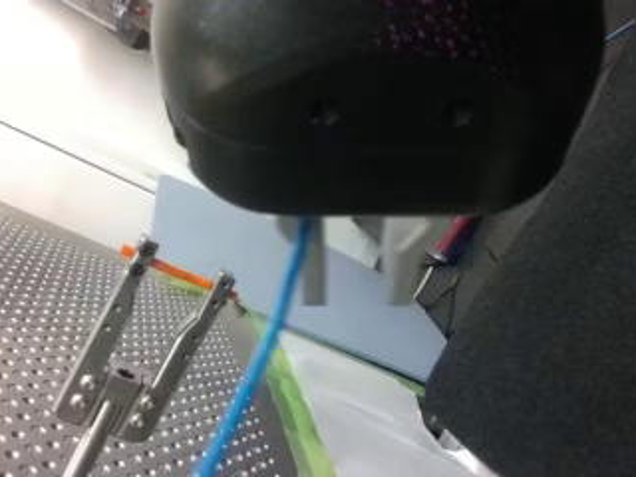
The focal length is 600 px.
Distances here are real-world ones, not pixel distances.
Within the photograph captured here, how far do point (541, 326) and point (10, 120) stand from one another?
40.96 inches

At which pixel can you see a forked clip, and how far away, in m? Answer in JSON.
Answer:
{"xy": [116, 390], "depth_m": 0.191}

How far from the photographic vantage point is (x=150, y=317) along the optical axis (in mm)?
631

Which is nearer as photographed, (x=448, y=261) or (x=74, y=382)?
(x=74, y=382)

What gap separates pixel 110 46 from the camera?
1.275 metres

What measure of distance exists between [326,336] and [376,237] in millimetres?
739

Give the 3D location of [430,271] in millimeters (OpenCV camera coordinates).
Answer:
(265, 78, 1424)

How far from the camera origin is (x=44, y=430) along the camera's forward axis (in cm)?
35.8

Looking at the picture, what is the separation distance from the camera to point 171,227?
3.332 ft

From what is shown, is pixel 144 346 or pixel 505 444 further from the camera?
pixel 505 444

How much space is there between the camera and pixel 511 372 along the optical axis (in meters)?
0.814

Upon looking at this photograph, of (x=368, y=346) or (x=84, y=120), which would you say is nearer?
(x=368, y=346)

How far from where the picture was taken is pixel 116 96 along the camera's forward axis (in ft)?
4.241

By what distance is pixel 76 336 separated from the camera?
0.502m

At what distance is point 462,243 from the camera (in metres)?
1.342

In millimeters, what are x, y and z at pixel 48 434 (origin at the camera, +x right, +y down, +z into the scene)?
(-160, 117, 356)

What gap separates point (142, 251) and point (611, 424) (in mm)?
688

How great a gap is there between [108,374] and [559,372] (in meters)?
0.700
